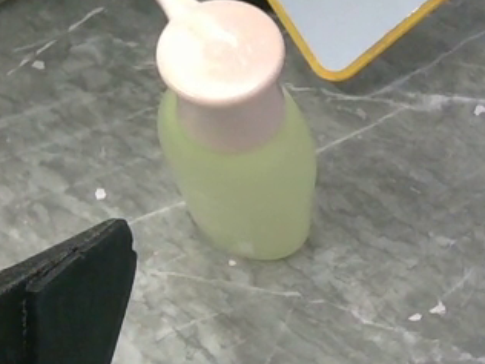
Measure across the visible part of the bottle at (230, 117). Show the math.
Actual size ≈ 6.5 cm
Opposite edges: (159, 122), (302, 114)
Apparent size = √((302 - 159)² + (122 - 114)²) = 143 px
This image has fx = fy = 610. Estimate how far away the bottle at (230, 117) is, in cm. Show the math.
Depth = focal length × actual size / apparent size = 610 × 6.5 / 143 = 27.7 cm
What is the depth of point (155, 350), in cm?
35.3
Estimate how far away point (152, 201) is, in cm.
39.0
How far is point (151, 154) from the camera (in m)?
0.404
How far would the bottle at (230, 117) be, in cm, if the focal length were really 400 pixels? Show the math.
Depth = focal length × actual size / apparent size = 400 × 6.5 / 143 = 18.2 cm
